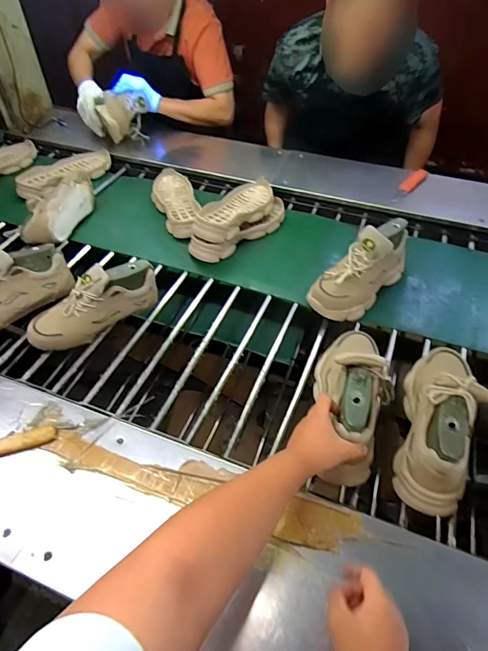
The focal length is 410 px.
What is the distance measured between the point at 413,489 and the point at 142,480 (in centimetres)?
40.6

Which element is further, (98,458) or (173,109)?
(173,109)

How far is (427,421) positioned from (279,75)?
1202 mm

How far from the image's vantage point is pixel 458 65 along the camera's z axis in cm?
200.7

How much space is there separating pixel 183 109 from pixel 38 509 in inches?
52.38

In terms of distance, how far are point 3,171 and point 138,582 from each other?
4.325ft

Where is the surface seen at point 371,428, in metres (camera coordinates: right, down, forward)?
(0.190, 0.153, 0.601)

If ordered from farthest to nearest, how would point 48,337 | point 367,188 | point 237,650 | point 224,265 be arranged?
point 367,188 → point 224,265 → point 48,337 → point 237,650

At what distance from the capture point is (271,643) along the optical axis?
19.30 inches

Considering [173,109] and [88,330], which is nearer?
[88,330]

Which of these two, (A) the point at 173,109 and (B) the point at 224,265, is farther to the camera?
(A) the point at 173,109

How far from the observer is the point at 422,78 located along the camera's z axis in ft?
3.890

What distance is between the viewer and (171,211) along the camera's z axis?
3.549ft

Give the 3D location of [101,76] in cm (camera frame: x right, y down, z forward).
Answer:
(-51.5, -90.0, 146.6)

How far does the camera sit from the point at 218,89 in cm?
141.9

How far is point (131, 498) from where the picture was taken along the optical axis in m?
0.597

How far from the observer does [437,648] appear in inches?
18.94

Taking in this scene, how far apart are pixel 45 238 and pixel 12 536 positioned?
68.8 centimetres

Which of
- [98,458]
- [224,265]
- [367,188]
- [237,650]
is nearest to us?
[237,650]

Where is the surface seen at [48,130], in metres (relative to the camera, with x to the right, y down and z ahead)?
(-0.676, -0.676, 1.402)

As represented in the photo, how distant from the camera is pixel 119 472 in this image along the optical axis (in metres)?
0.620

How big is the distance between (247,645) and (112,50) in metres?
1.707

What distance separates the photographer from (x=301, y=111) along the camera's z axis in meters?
1.351
